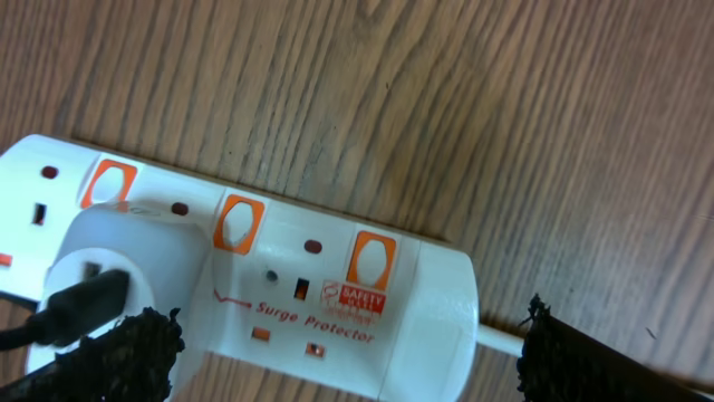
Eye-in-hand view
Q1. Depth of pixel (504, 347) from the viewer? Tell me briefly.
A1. Pixel (504, 347) lies at roughly 14.9 centimetres from the camera.

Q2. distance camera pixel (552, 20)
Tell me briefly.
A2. The depth of pixel (552, 20) is 15.8 centimetres.

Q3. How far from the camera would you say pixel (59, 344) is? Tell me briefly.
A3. Looking through the camera, pixel (59, 344) is about 9.0 centimetres away.

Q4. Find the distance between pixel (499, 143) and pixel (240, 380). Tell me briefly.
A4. The real-world distance between pixel (499, 143) and pixel (240, 380) is approximately 16.3 centimetres.

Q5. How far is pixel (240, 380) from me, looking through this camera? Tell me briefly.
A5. Pixel (240, 380) lies at roughly 17.1 centimetres from the camera.

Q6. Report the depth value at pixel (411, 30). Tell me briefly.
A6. From where the picture was taken, pixel (411, 30) is about 16.0 centimetres away.

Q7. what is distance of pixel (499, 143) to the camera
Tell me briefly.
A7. In camera coordinates, pixel (499, 143) has a depth of 16.2 centimetres.

